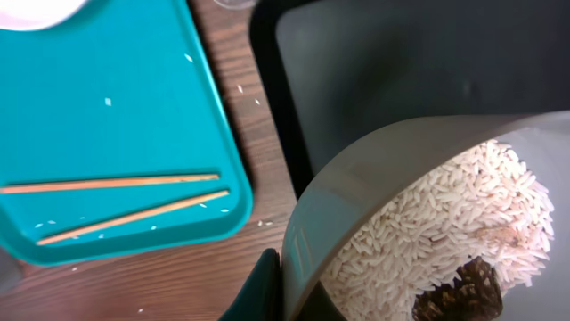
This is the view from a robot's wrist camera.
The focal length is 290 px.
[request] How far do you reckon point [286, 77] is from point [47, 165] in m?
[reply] 0.25 metres
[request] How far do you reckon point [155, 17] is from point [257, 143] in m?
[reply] 0.12 metres
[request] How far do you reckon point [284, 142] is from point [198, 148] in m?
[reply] 0.08 metres
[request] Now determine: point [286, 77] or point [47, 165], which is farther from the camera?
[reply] Point [47, 165]
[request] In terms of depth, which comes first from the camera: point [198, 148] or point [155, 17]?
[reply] Point [155, 17]
